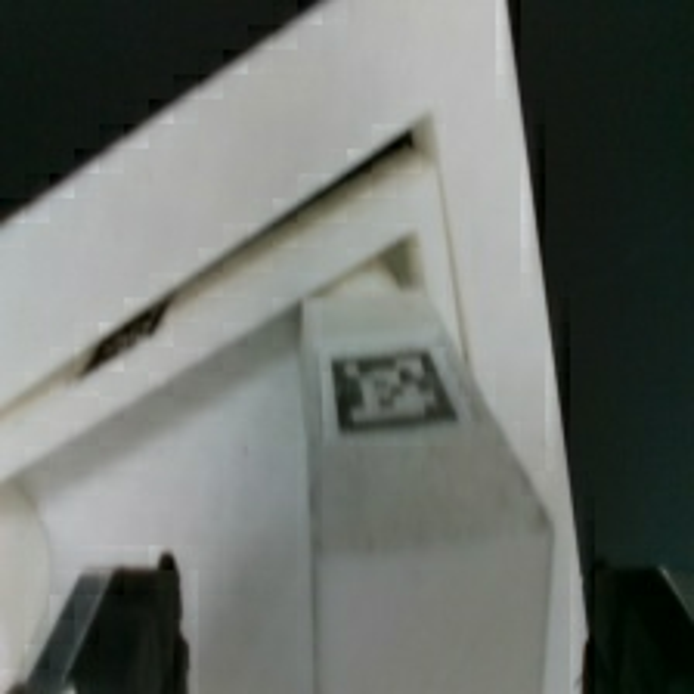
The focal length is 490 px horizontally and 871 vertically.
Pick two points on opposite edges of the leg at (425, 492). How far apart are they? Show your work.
True size ≈ 3.0 cm
Edges: (312, 497), (532, 488)
Size in the image = √((532 - 312)² + (497 - 488)²) = 220 px
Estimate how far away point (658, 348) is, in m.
0.16
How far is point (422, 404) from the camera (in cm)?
8.3
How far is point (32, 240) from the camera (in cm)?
10.6
